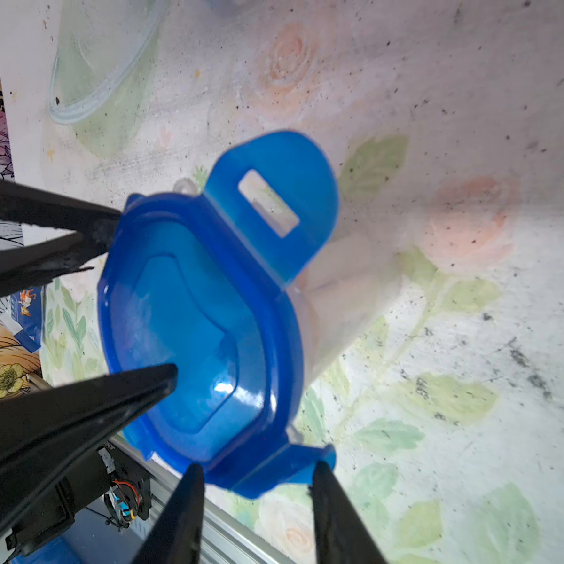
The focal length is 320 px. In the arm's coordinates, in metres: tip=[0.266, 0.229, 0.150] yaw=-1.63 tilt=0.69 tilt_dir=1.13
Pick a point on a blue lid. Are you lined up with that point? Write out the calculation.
Blue lid: pixel (202, 267)
Where the gripper would land if lowered vertically: (262, 470)
Gap right in the picture ≈ -0.022 m
Gap up in the picture ≈ 0.057 m
Picture right, in the arm's axes = (cos(yaw), sin(yaw)) = (cos(-1.63), sin(-1.63)) = (-0.059, -0.998)
Picture up, in the arm's axes = (-sin(yaw), cos(yaw)) = (0.998, -0.059)
Move = gap right * picture right + gap up * picture up = -0.022 * (-0.059, -0.998) + 0.057 * (0.998, -0.059) = (0.058, 0.019) m
Goal = tip + move = (0.266, 0.229) + (0.058, 0.019) = (0.324, 0.248) m
Length of the move = sqrt(0.058^2 + 0.019^2) = 0.061 m
Lined up (within 0.02 m)? 0.061 >= 0.02, so no
